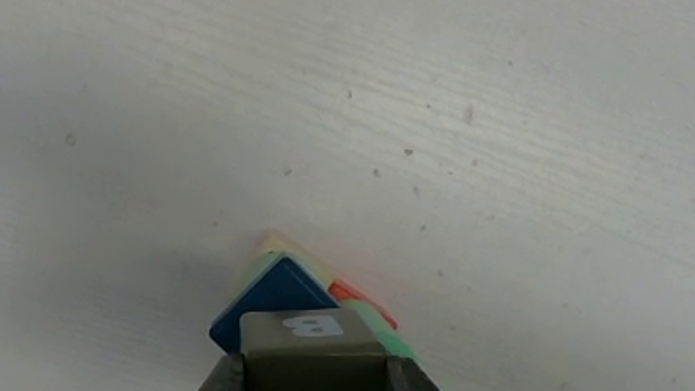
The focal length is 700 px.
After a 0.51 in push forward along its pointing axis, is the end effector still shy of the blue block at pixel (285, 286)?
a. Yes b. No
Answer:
a.
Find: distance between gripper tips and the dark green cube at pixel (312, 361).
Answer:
0.9 cm
